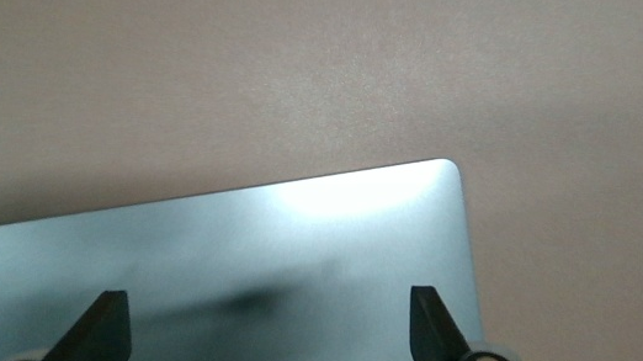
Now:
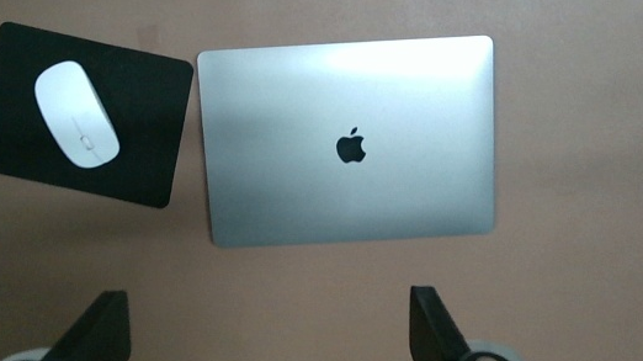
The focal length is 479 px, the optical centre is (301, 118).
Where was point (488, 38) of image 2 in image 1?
[449, 161]
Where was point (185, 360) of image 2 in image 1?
out of view
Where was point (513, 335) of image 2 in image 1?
out of view
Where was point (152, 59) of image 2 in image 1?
out of view
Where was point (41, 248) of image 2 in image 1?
out of view
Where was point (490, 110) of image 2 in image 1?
[468, 300]
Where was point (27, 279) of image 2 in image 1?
out of view
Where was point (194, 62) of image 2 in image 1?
out of view
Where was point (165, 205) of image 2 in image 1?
out of view
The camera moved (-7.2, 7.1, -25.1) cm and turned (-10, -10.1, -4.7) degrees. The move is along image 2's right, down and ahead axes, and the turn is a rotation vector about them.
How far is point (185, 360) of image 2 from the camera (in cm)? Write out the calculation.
Same point in image 1: out of view, so can't triangulate
Depth ≈ 54.0 cm
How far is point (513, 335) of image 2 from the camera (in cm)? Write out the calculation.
Same point in image 1: out of view, so can't triangulate
Depth ≈ 53.7 cm
